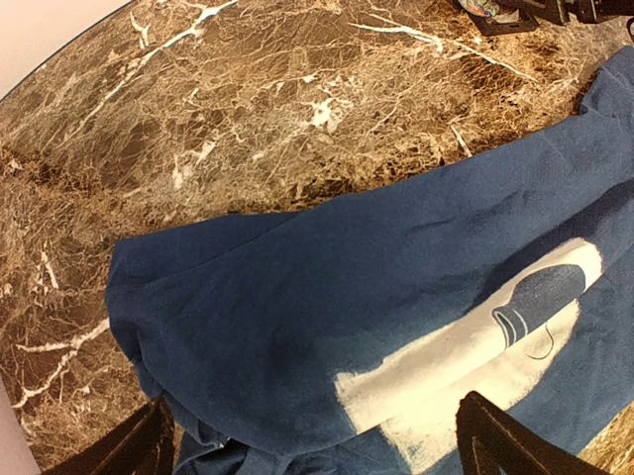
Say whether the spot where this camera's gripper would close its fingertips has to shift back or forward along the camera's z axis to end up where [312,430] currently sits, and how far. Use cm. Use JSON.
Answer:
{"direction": "forward", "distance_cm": 4.7}

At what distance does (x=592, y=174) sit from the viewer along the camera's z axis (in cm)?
19.3

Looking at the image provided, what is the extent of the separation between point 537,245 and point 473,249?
5.1cm

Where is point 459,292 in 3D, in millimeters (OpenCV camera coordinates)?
(86, 31, 180)

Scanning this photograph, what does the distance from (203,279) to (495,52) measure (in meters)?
0.29

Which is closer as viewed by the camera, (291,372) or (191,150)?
(291,372)

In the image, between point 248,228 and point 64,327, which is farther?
point 64,327

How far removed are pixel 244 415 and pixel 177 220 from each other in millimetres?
148

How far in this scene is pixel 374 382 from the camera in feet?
0.50

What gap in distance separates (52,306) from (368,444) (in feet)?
0.89

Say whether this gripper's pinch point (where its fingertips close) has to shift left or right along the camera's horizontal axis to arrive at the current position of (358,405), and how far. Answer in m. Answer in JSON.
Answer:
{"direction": "right", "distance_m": 0.021}

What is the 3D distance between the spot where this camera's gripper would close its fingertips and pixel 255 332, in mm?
77

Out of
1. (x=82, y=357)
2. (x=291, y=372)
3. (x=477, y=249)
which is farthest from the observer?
(x=82, y=357)

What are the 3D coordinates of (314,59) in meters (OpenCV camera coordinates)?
(0.004, -0.141, 0.243)

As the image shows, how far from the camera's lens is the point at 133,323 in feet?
0.59

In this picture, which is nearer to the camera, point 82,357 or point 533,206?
point 533,206

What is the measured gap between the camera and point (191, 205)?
0.767 feet

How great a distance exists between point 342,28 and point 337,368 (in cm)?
25.6

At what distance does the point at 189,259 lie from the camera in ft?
0.65

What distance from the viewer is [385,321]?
0.17m

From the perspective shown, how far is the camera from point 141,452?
0.07m

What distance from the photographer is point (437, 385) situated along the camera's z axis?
152 mm

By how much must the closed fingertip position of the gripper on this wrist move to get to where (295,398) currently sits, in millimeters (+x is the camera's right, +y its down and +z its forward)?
(-9, 20, 53)

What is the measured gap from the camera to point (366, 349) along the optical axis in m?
0.16

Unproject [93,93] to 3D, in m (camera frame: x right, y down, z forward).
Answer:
(-0.205, -0.138, 0.259)

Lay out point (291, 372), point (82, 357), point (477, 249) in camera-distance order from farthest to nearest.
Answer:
point (82, 357)
point (477, 249)
point (291, 372)

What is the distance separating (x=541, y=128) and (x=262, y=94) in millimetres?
227
